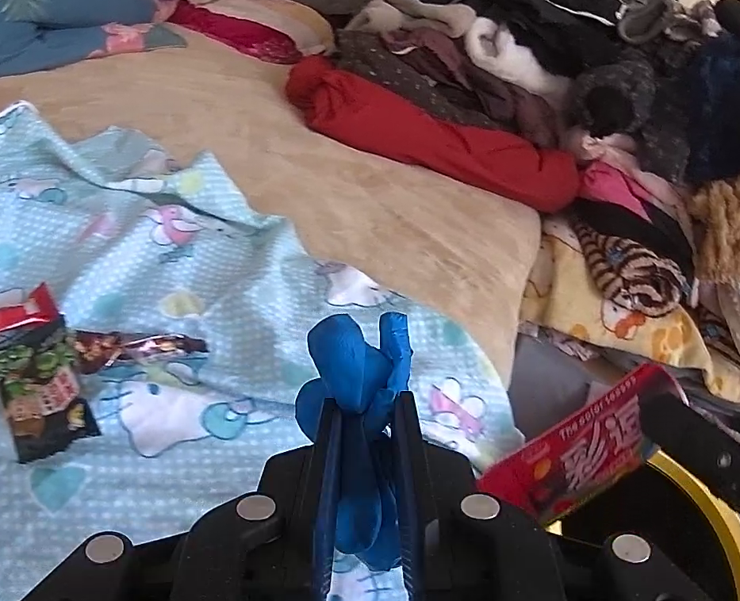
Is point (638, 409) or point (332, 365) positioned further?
point (638, 409)

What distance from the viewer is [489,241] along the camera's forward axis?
0.635m

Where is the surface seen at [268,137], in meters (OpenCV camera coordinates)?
(-0.142, -0.229, 0.649)

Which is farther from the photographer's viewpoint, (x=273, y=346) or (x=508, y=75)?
(x=508, y=75)

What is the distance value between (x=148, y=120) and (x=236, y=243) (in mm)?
315

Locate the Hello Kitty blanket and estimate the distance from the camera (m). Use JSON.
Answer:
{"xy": [172, 430], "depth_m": 0.247}

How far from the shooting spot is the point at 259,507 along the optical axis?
0.075m

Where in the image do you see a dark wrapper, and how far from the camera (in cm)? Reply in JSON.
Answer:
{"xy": [45, 402], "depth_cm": 19.2}

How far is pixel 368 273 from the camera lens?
463 millimetres

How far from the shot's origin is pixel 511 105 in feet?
2.806

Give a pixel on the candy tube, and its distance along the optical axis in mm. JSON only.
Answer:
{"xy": [584, 453], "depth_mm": 169}

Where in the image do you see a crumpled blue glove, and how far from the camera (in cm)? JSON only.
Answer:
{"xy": [354, 366], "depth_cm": 11.4}

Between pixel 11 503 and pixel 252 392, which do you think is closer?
pixel 11 503

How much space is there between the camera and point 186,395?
0.847 feet

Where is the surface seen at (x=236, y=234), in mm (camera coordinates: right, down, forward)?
(-114, -57, 407)

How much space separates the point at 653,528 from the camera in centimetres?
37.7

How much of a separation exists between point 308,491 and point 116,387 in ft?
0.651

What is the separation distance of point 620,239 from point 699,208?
6.60 inches

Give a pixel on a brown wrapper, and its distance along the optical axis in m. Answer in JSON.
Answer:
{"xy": [140, 346], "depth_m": 0.267}

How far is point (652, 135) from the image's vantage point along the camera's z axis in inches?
29.02

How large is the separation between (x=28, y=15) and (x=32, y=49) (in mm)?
62

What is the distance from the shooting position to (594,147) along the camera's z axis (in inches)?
31.73
